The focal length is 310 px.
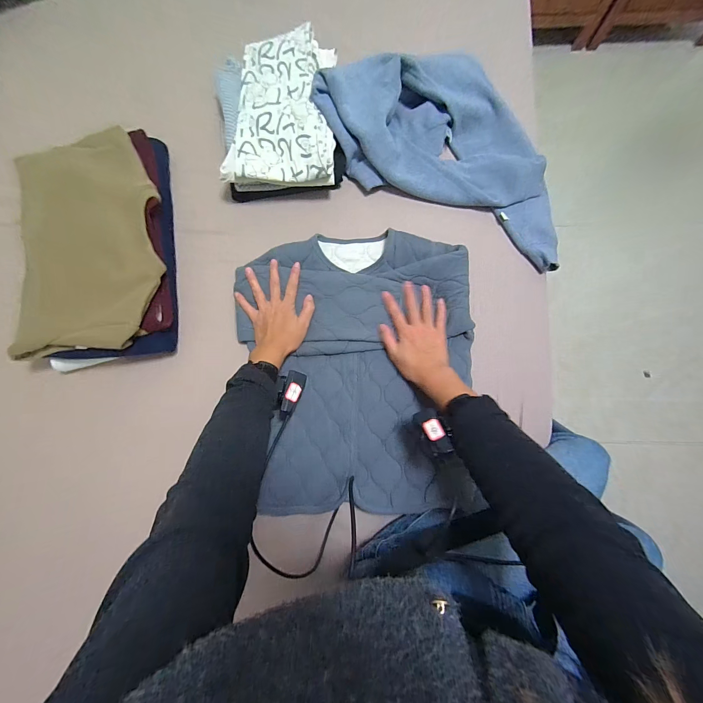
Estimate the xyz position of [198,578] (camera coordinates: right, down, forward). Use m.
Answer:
(-0.118, 0.174, 0.236)

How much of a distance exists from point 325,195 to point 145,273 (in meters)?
0.350

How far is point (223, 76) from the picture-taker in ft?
1.884

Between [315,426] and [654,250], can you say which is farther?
[654,250]

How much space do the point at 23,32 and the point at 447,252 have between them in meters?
0.988

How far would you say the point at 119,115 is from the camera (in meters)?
0.631

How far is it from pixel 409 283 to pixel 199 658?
0.507 m

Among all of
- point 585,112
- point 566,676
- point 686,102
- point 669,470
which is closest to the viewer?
point 566,676

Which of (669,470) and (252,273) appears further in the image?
(669,470)

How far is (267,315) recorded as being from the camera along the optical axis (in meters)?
0.531

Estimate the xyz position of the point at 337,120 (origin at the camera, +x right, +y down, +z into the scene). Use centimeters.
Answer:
(-2.4, -40.3, 53.7)

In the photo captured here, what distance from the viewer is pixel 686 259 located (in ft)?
3.347

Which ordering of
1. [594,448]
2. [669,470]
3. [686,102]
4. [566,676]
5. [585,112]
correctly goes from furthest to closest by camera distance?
[585,112]
[686,102]
[669,470]
[594,448]
[566,676]

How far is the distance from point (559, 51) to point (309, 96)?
1.327 m

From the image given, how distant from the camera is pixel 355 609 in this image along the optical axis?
236 mm

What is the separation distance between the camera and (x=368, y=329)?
537 mm

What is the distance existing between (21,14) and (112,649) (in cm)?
115.2

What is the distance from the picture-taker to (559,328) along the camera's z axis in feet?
3.788

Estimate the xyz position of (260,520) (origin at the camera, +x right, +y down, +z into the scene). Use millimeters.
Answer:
(-148, 275, 499)

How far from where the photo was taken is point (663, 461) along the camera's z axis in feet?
3.401

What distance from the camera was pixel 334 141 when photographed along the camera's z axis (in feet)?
1.803

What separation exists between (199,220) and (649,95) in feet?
6.173

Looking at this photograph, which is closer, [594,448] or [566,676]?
[566,676]
